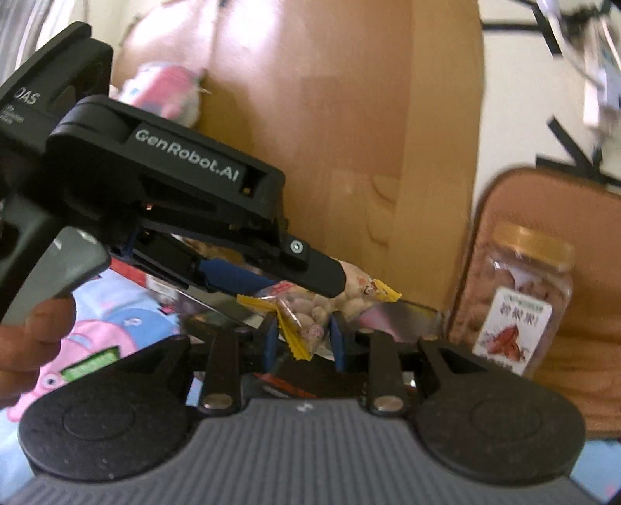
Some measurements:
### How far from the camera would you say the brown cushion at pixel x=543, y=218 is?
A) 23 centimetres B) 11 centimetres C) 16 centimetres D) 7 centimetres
A

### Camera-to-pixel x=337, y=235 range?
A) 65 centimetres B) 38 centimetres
B

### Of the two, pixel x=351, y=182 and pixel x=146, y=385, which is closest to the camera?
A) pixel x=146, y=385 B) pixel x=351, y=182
A

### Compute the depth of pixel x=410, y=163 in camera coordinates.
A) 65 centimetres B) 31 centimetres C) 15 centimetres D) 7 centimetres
B

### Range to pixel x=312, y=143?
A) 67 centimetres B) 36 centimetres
B

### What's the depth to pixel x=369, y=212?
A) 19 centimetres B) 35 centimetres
B

